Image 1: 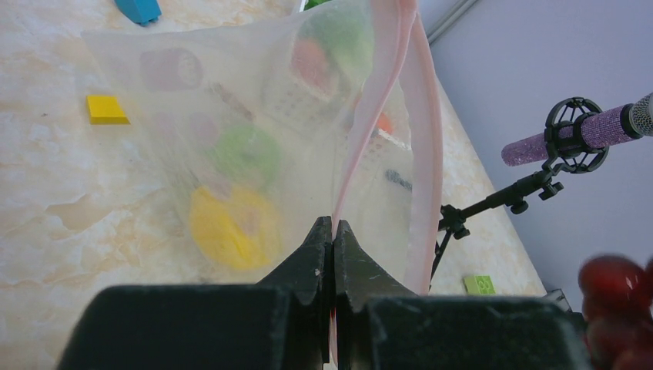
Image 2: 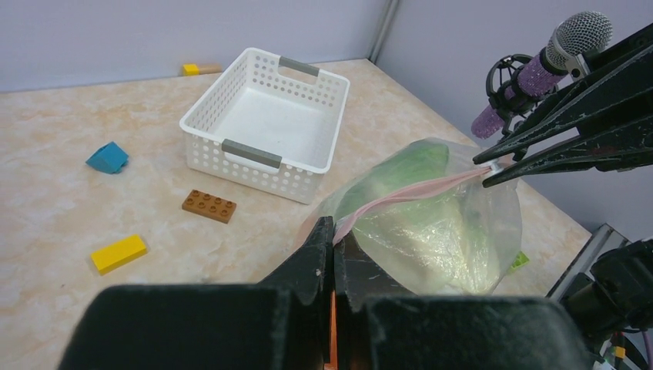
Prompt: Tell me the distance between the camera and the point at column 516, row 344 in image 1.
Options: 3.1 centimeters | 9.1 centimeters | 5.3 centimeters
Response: 3.1 centimeters

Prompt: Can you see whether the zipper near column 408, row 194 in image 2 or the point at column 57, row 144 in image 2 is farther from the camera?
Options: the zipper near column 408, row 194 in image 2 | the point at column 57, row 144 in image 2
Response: the point at column 57, row 144 in image 2

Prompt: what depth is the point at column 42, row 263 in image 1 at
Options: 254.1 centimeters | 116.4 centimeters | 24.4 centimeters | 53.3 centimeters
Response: 24.4 centimeters

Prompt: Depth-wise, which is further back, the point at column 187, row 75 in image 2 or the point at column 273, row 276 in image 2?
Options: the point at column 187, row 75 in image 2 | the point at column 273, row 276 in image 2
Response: the point at column 187, row 75 in image 2

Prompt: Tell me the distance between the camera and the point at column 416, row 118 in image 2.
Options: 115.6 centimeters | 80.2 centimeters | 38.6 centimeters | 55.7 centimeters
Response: 80.2 centimeters

